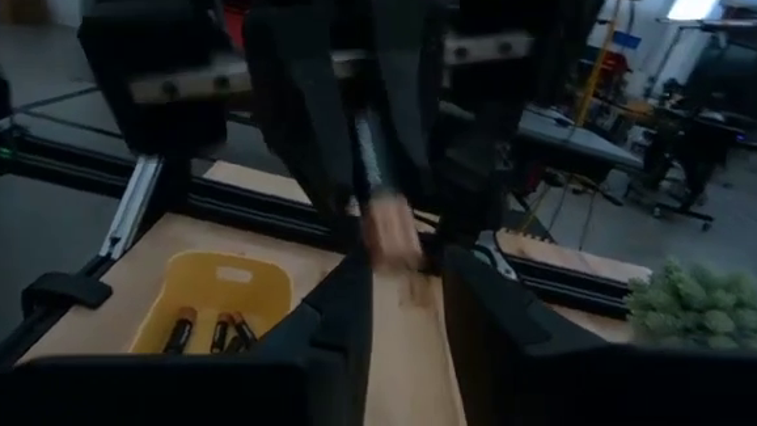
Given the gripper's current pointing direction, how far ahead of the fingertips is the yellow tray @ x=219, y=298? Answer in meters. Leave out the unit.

0.220

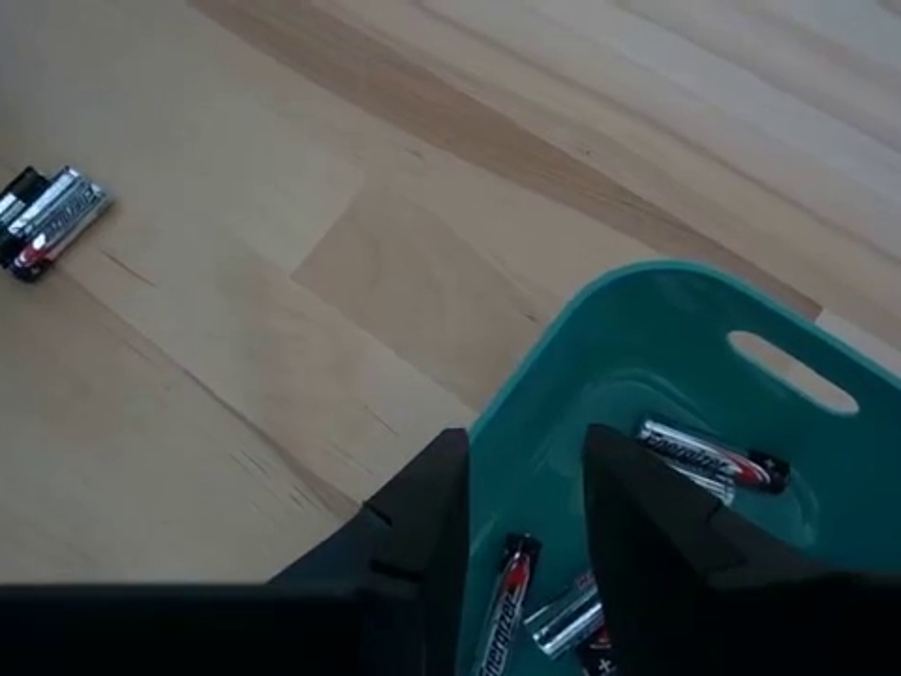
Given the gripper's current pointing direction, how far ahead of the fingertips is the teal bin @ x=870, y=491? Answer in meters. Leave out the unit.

0.035

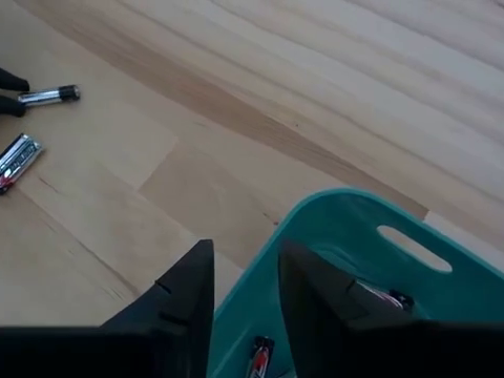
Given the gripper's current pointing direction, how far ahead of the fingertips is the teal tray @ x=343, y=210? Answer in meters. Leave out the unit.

0.049

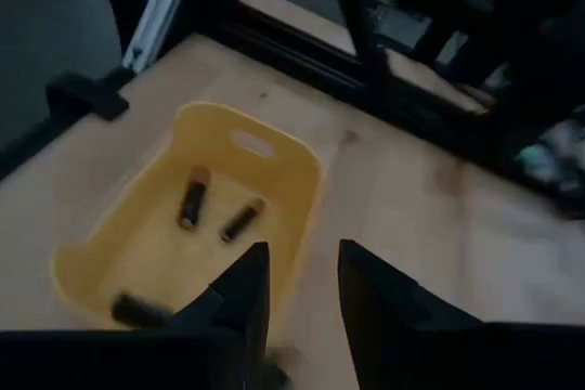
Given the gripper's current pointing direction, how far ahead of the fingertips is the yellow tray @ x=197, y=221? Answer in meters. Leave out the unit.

0.117

